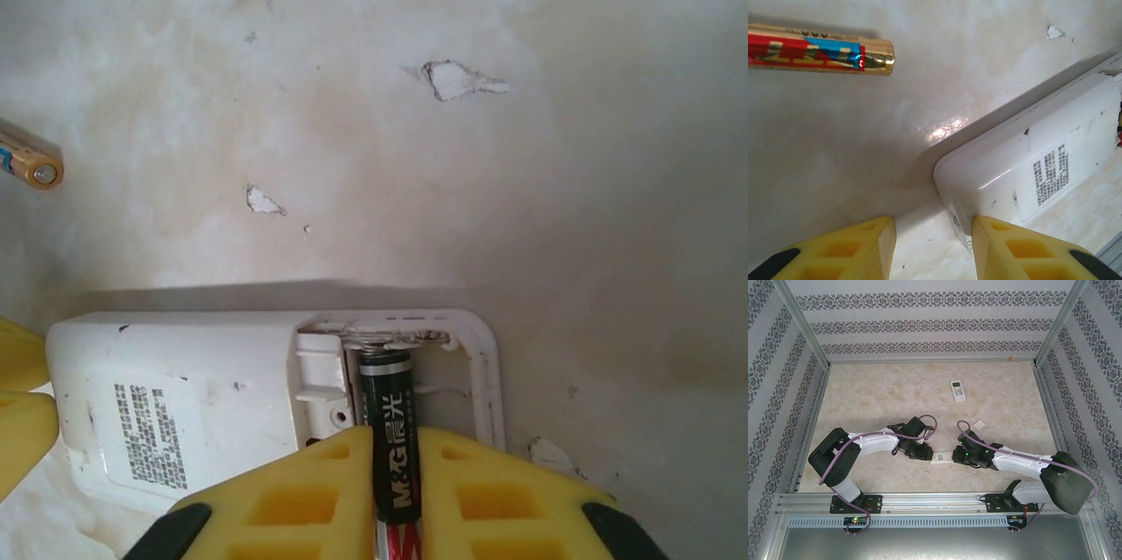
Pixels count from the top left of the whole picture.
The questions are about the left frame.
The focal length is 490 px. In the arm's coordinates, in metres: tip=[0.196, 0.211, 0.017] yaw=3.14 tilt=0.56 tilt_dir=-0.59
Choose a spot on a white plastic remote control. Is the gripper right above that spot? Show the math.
White plastic remote control: pixel (184, 401)
Going straight down, the gripper lands at: (398, 452)
Offset right in the picture ≈ -0.050 m
Offset up in the picture ≈ 0.004 m
Picture right, in the arm's axes = (cos(yaw), sin(yaw)) = (cos(3.14), sin(3.14)) = (-1.000, 0.002)
Picture up, in the arm's axes = (-sin(yaw), cos(yaw)) = (-0.002, -1.000)
Move = offset right · picture right + offset up · picture up = -0.050 · (-1.000, 0.002) + 0.004 · (-0.002, -1.000) = (0.050, -0.004) m
Target = tip + move = (0.196, 0.211) + (0.050, -0.004) = (0.246, 0.207) m
Distance to move = √(0.050² + (-0.004)²) = 0.050 m
Lined up (within 0.02 m)? 0.050 ≥ 0.02, so no
